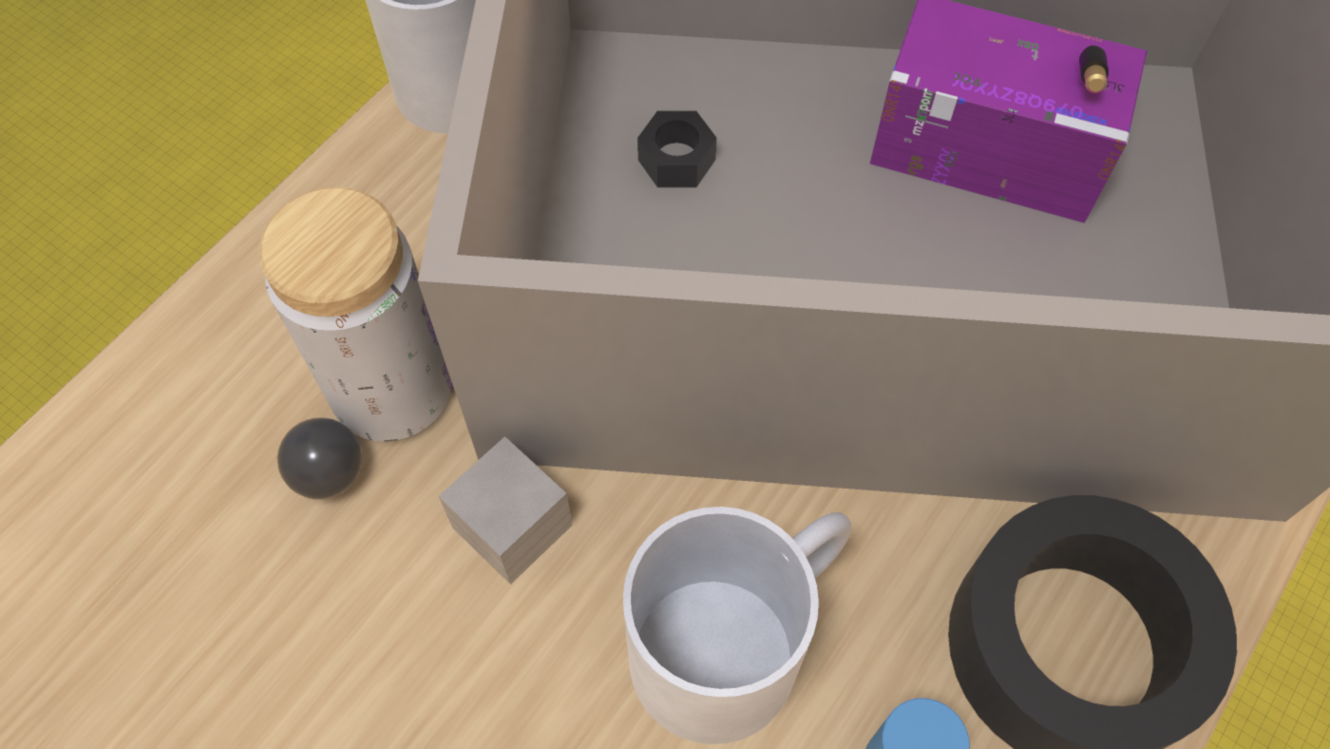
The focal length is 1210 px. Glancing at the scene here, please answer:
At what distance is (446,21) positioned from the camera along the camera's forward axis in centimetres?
63.1

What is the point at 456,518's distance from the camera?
0.563 meters

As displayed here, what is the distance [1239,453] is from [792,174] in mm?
281

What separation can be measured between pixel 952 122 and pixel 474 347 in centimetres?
29.5

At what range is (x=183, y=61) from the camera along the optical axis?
76.67 inches

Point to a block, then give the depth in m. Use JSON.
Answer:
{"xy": [507, 509], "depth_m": 0.554}

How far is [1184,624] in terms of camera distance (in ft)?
1.743

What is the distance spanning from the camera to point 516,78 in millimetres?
567

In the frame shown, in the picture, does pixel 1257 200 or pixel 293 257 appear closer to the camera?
pixel 293 257

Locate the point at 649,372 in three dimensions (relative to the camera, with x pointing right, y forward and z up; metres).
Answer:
(-0.007, 0.511, 0.001)

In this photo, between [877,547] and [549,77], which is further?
[549,77]

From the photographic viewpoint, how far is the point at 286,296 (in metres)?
0.497

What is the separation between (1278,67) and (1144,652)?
0.300 m

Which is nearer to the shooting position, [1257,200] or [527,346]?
[527,346]

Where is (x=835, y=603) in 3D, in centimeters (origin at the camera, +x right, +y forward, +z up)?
(8.1, 57.7, -10.9)

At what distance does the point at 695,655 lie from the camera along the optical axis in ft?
1.841

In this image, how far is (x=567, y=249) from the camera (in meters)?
0.666

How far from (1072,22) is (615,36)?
0.268 m
